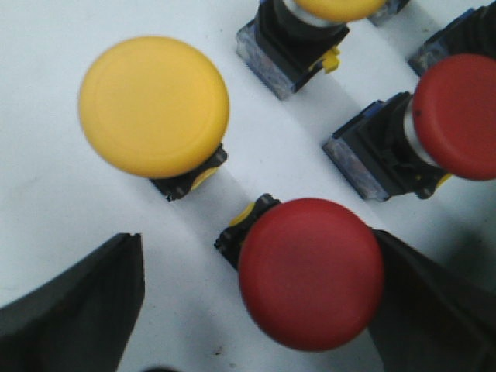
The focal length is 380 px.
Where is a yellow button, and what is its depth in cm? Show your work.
Position in the image: (153, 100)
Edges: (79, 107), (228, 107)
Apparent size = 228 - 79 = 149 px
Physical size ≈ 3.7 cm
Depth = focal length · physical size / apparent size = 380 · 3.7 / 149 = 9.4 cm
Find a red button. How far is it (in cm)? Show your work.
Position in the image: (311, 266)
Edges: (311, 198), (311, 350)
Apparent size = 350 - 198 = 152 px
Physical size ≈ 3.7 cm
Depth = focal length · physical size / apparent size = 380 · 3.7 / 152 = 9.2 cm
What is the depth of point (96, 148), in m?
0.095
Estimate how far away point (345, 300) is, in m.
0.096
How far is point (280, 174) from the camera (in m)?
0.177
